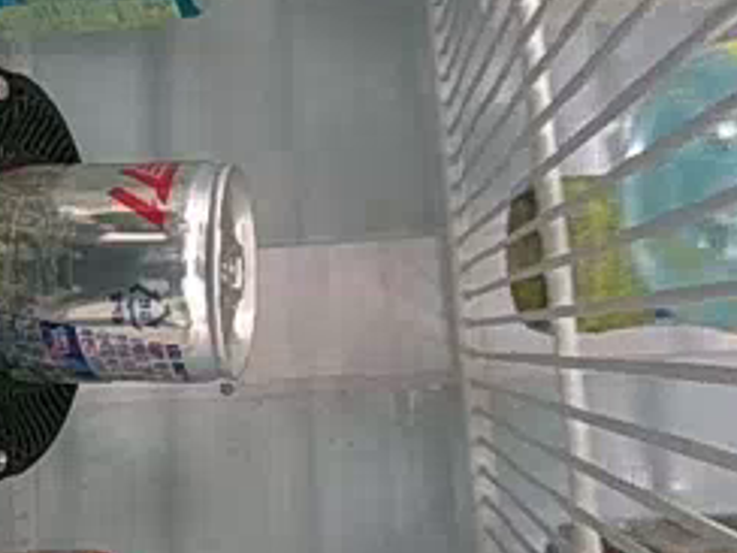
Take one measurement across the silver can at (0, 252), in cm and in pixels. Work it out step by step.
Actual size ≈ 4.3 cm
Opposite edges: (0, 176), (0, 370)
Size in pixels = 370 − 176 = 194 px
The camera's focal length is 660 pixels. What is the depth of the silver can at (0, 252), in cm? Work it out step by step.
Distance = focal length × actual size ÷ size in pixels = 660 × 4.3 ÷ 194 = 14.6 cm
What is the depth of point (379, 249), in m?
0.412
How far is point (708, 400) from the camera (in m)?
0.409
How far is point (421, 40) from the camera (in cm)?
43.0
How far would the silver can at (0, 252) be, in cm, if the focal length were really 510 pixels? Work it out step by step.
Distance = focal length × actual size ÷ size in pixels = 510 × 4.3 ÷ 194 = 11.3 cm
